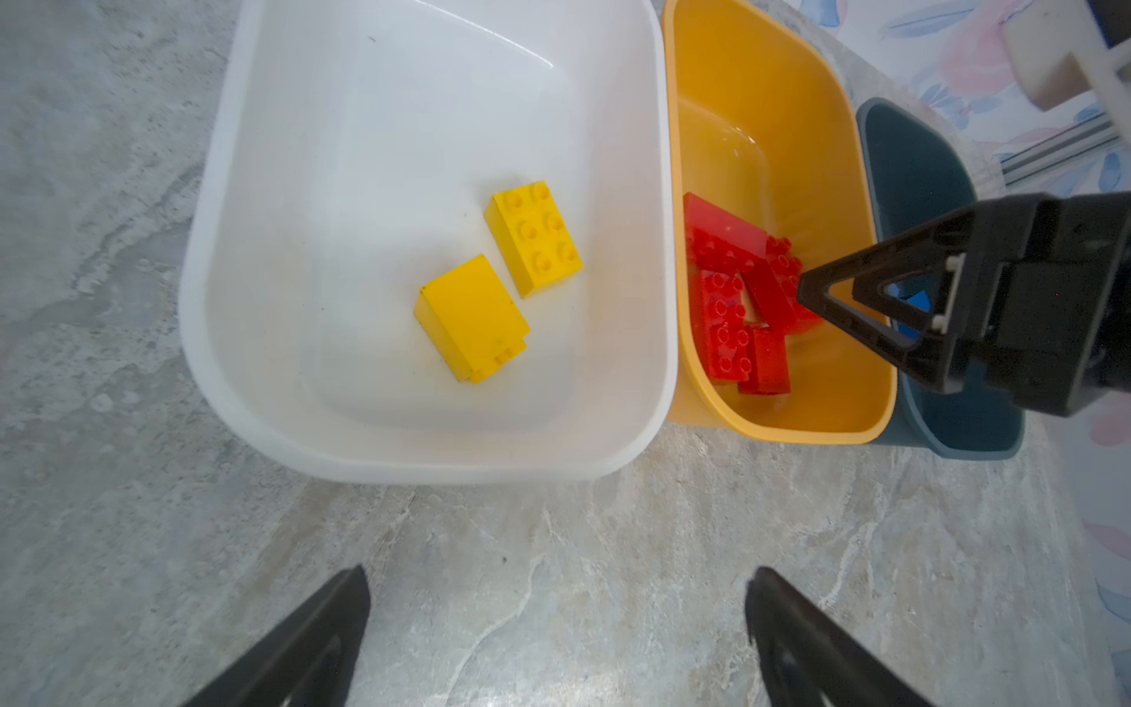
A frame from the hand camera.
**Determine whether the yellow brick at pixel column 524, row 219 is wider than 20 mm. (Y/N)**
Y.

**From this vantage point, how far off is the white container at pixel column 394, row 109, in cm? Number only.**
20.1

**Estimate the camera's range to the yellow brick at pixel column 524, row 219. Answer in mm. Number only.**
199

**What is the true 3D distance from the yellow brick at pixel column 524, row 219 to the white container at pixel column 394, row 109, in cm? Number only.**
8.5

